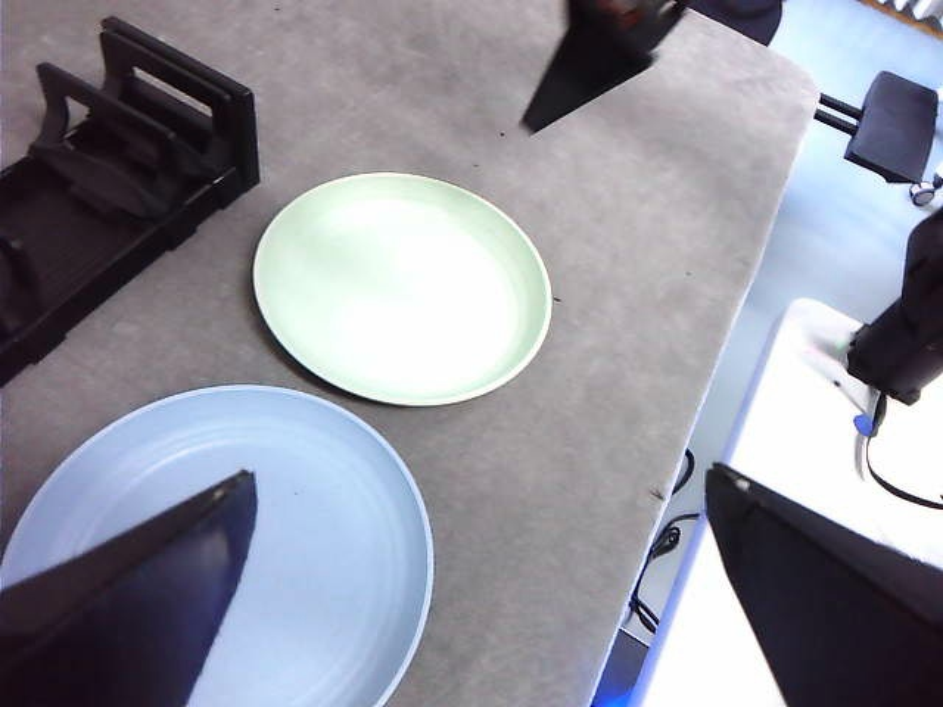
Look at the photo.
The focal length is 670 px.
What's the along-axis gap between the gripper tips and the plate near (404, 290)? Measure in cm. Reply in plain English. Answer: The forward distance from the fingertips along the approach axis to the plate near (404, 290) is 34.5 centimeters.
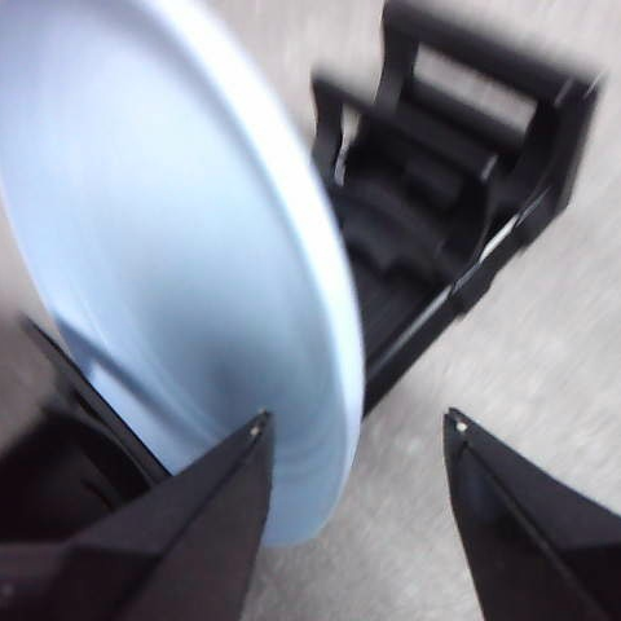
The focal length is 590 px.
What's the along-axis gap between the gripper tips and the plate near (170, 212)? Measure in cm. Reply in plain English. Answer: The forward distance from the fingertips along the approach axis to the plate near (170, 212) is 9.2 centimeters.
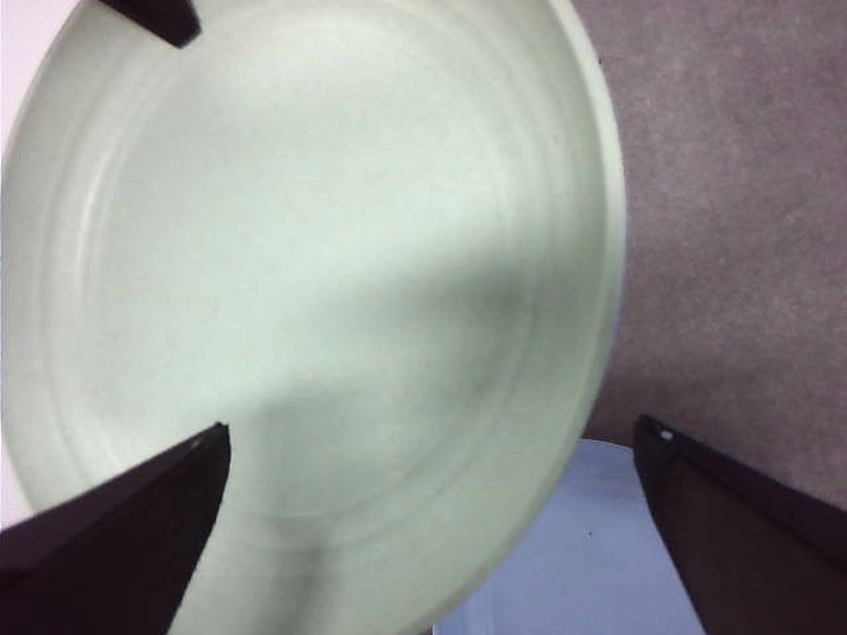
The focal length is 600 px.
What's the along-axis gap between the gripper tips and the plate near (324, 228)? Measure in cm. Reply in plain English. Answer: The forward distance from the fingertips along the approach axis to the plate near (324, 228) is 4.6 centimeters.
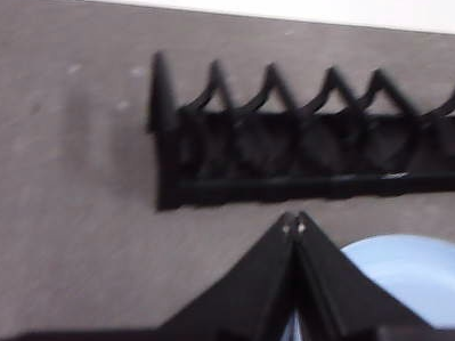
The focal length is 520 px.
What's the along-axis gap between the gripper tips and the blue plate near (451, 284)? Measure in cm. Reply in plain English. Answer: The forward distance from the fingertips along the approach axis to the blue plate near (451, 284) is 20.6 centimeters.
